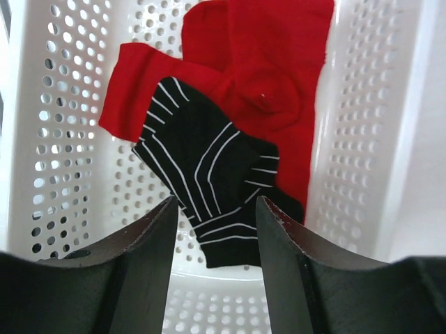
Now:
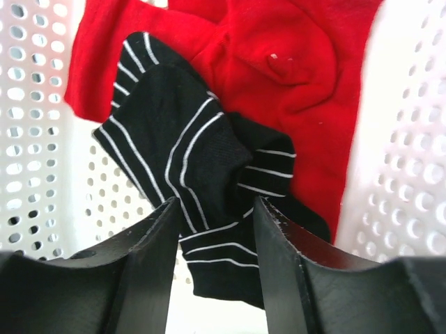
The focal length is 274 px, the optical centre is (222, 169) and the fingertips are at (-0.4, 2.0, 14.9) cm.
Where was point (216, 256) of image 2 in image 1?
[225, 235]
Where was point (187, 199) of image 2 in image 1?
[207, 192]
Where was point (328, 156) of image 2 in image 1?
[298, 158]
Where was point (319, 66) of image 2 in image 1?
[289, 101]
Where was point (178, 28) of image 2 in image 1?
[194, 74]
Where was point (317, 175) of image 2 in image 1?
[291, 170]
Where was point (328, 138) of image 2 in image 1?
[297, 146]
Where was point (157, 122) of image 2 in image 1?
[188, 138]
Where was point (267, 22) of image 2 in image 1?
[258, 74]
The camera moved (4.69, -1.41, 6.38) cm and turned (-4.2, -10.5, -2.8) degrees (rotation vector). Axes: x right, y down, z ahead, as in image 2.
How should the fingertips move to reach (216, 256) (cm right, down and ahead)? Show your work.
In image 1: (225, 235)
Lens distortion: small
With the camera's turn undone = (225, 235) rotated by (4.2, 10.5, 2.8) degrees = (273, 216)
Shift in x = 273 - 216 = 57 px
Pixels from centre = 273 - 222 = 51 px
Depth = (focal length · move right - pixels from centre · move ahead) / shift = (274 · 4.69 - 51 · 6.38) / 57 = (1285.06 - 325.38) / 57 = 959.68 / 57 = 16.8 cm
Right of the camera = (x - centre x) · depth / focal length = (216 - 222) · 16.8 / 274 = -0.4 cm
Down from the camera = (y - centre y) · depth / focal length = (256 - 169) · 16.8 / 274 = 5.3 cm
Offset = (right, down, depth) - fingertips = (-0.4, 5.3, 16.8) - (-0.4, 2.0, 14.9) = (0.0, 3.3, 1.9) cm
Between the fingers? no
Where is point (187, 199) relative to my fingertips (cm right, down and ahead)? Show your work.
In image 1: (207, 192)
Lens distortion: small
With the camera's turn undone = (207, 192) rotated by (4.2, 10.5, 2.8) degrees = (257, 172)
Shift in x = 257 - 187 = 70 px
Pixels from centre = 257 - 222 = 35 px
Depth = (focal length · move right - pixels from centre · move ahead) / shift = (274 · 4.69 - 35 · 6.38) / 70 = (1285.06 - 223.3) / 70 = 1061.76 / 70 = 15.2 cm
Right of the camera = (x - centre x) · depth / focal length = (187 - 222) · 15.2 / 274 = -1.9 cm
Down from the camera = (y - centre y) · depth / focal length = (199 - 169) · 15.2 / 274 = 1.7 cm
Offset = (right, down, depth) - fingertips = (-1.9, 1.7, 15.2) - (-0.4, 2.0, 14.9) = (-1.5, -0.3, 0.3) cm
Between the fingers? maybe
